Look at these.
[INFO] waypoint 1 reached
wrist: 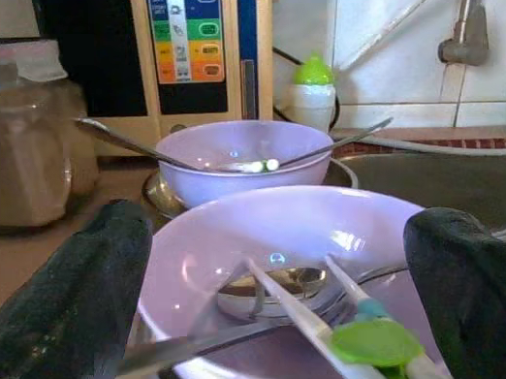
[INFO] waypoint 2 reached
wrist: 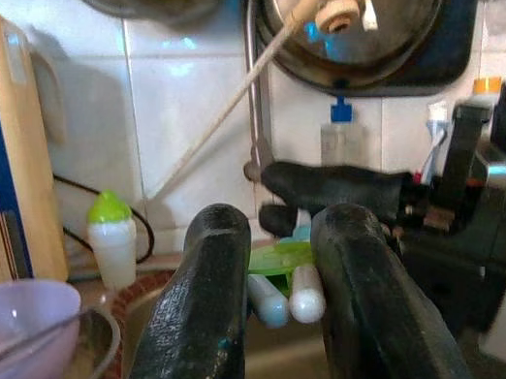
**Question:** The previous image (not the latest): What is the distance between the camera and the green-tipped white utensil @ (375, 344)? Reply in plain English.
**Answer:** It's about 11.2 centimeters away.

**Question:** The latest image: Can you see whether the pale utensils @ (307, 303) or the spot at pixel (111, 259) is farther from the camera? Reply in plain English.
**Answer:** The spot at pixel (111, 259) sits farther back.

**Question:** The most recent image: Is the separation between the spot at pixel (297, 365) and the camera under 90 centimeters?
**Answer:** yes

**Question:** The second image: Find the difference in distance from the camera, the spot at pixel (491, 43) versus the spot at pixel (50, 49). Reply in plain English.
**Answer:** About 18.5 centimeters further away.

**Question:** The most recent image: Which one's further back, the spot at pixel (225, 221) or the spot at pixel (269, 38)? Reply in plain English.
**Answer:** The spot at pixel (269, 38) is further.

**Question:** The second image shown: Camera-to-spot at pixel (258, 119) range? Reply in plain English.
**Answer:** That's 55.0 centimeters.

